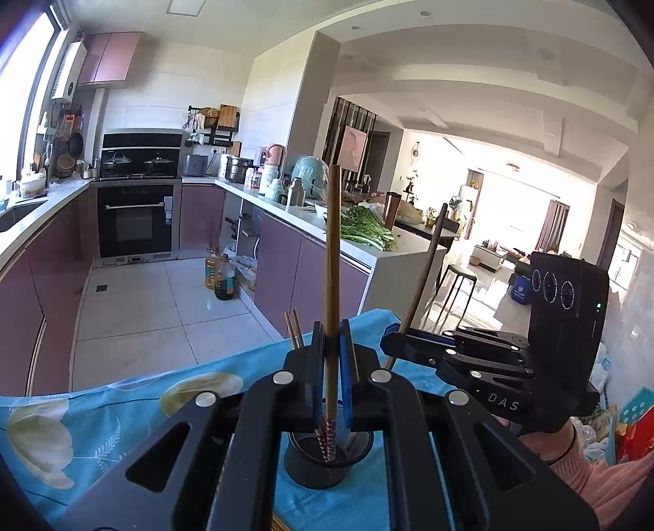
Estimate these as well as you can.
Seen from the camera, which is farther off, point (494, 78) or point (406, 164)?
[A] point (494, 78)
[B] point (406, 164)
B
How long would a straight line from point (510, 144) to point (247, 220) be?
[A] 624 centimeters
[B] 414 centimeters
B
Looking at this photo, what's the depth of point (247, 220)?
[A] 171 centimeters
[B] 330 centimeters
A
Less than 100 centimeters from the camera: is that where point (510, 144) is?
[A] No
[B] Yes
A
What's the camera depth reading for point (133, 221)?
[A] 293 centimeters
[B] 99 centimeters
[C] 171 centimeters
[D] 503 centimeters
C
